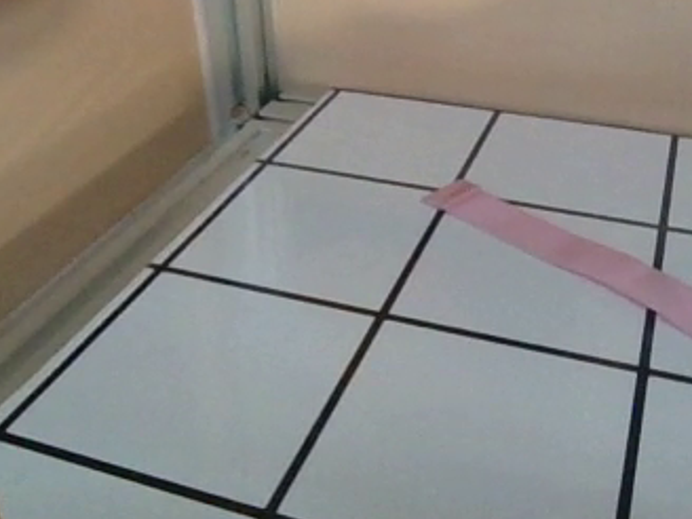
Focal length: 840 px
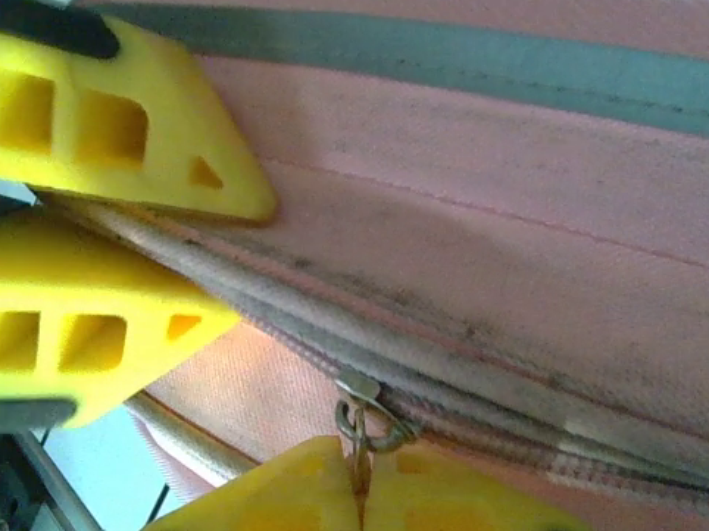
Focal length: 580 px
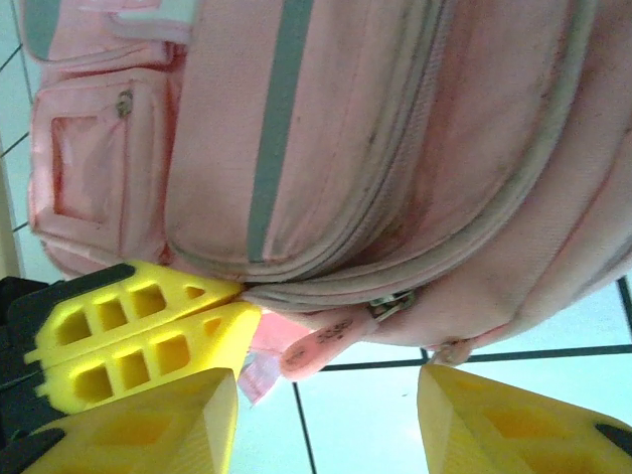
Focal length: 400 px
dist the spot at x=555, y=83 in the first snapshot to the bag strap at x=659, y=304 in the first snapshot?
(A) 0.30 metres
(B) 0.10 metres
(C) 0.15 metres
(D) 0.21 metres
(D) 0.21 metres
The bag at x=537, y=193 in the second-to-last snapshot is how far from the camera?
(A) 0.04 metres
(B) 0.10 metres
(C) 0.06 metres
(B) 0.10 metres
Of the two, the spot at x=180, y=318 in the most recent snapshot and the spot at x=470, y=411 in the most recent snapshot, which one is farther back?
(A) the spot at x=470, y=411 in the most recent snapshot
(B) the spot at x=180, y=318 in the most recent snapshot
(B) the spot at x=180, y=318 in the most recent snapshot
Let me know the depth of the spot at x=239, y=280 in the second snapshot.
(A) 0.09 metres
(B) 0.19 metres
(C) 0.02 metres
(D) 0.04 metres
(A) 0.09 metres
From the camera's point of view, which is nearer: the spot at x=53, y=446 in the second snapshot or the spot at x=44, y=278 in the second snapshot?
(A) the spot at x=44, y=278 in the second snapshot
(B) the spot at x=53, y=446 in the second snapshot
(A) the spot at x=44, y=278 in the second snapshot
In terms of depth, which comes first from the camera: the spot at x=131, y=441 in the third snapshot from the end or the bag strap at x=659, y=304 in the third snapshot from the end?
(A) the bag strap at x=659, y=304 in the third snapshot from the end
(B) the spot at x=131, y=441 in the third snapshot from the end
(B) the spot at x=131, y=441 in the third snapshot from the end
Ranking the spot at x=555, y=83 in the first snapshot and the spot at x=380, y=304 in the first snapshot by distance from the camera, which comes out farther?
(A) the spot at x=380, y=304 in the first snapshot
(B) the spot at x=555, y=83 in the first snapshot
(B) the spot at x=555, y=83 in the first snapshot
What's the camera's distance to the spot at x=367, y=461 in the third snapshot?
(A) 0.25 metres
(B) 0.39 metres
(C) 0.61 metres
(A) 0.25 metres
